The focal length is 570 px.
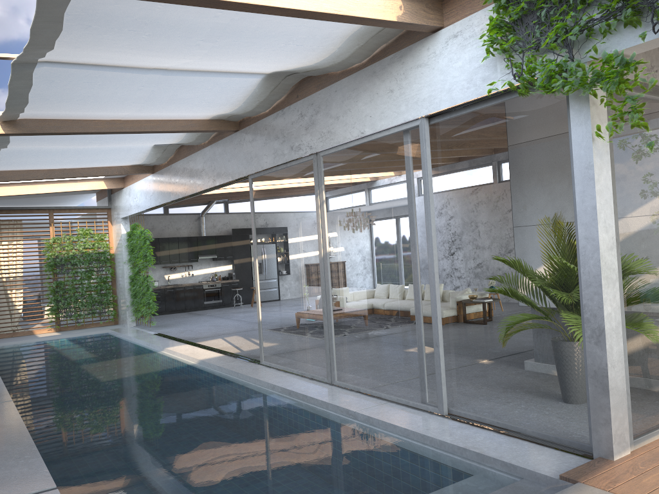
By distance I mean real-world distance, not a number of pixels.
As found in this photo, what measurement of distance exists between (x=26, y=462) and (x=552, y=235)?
4530 millimetres

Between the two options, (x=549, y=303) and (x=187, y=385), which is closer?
(x=549, y=303)

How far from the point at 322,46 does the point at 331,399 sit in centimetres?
358

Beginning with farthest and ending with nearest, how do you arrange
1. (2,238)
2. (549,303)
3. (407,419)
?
(2,238) → (407,419) → (549,303)

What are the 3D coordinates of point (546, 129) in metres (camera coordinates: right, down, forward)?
(1.62, -0.88, 4.27)

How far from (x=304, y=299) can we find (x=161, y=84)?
9.86ft

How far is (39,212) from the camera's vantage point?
46.5 ft

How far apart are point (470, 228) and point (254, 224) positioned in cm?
399

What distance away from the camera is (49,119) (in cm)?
704

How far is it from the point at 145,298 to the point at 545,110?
10.9 m

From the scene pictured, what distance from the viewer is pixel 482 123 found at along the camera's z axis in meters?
4.76

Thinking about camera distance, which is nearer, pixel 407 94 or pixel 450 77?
pixel 450 77

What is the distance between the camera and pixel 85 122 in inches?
287

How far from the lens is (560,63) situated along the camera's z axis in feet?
12.7

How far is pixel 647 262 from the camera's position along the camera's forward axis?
4308mm

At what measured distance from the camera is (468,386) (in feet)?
16.5

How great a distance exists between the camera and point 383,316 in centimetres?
584

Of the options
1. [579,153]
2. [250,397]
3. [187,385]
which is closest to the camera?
[579,153]

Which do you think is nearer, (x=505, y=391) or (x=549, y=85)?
(x=549, y=85)

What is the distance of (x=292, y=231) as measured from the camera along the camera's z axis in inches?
287

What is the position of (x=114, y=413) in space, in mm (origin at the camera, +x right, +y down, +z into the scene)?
(-2360, 1831, 6258)

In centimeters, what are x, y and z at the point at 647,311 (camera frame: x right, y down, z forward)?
(238, 48, 427)

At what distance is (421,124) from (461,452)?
2841mm
